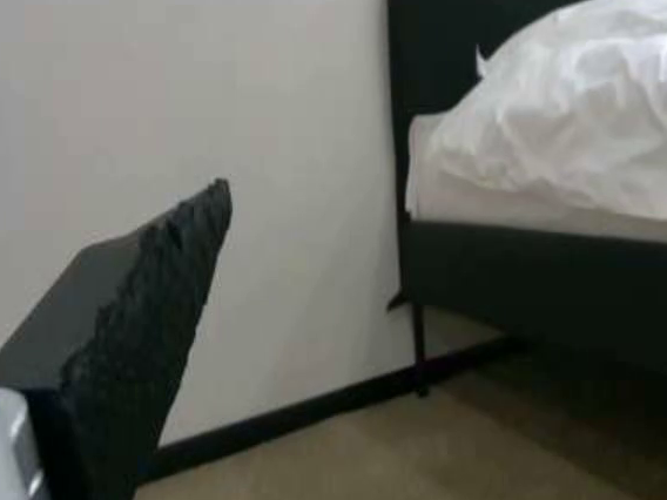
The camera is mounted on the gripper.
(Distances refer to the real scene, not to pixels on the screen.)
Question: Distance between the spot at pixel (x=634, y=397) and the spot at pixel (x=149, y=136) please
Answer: 1037 millimetres

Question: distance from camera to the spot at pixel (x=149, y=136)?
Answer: 1103 millimetres

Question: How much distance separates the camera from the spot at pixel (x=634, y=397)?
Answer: 1126 millimetres

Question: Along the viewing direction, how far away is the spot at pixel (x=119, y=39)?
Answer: 1073 millimetres

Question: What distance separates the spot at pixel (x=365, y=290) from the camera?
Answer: 1306 millimetres

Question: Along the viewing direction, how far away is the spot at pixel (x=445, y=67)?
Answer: 1302 millimetres

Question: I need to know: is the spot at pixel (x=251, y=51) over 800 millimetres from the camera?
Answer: Yes

